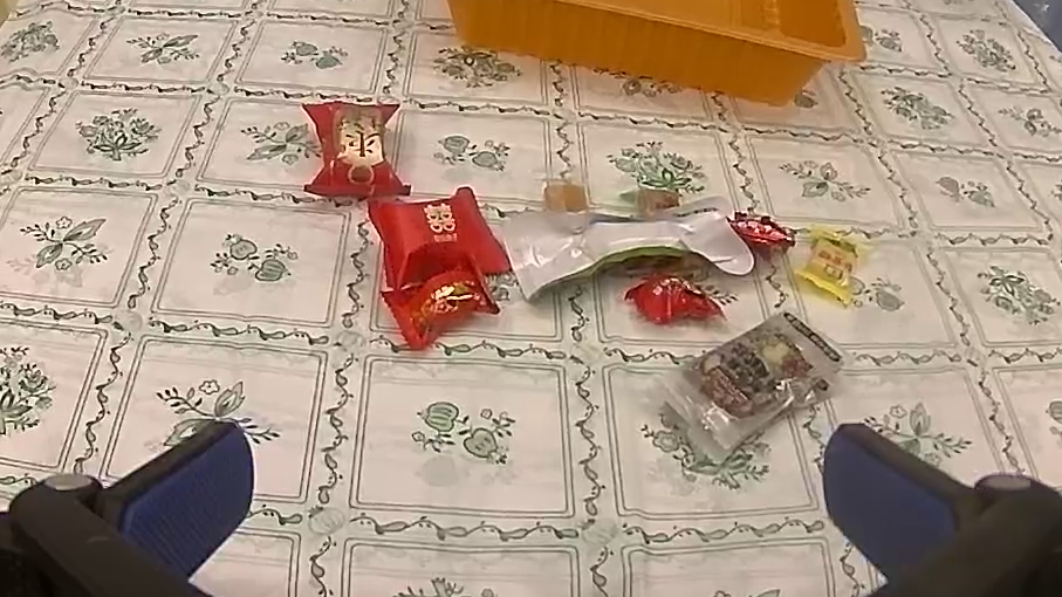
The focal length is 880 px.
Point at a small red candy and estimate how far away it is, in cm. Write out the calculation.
Position in the image: (357, 167)
Endpoints: (356, 103), (357, 198)
Size in pixels = √((357 - 356)² + (198 - 103)²) = 95 px
Physical size ≈ 4.9 cm
Distance from the camera = focal length × physical size / size in pixels = 880 × 4.9 / 95 = 45.4 cm
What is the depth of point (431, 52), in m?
0.537
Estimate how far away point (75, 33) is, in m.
0.512
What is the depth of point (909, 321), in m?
0.411
